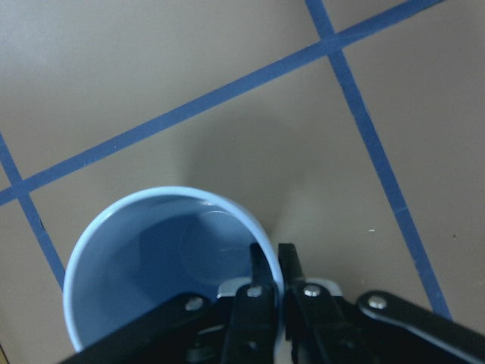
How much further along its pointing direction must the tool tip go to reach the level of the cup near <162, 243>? Around 1.6 in.
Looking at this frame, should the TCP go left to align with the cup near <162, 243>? Yes.
